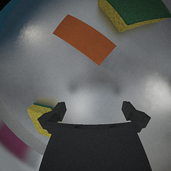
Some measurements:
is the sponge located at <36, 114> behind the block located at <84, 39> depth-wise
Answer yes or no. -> yes
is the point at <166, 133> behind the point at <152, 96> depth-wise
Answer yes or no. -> yes
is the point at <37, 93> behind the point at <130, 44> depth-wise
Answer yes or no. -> yes
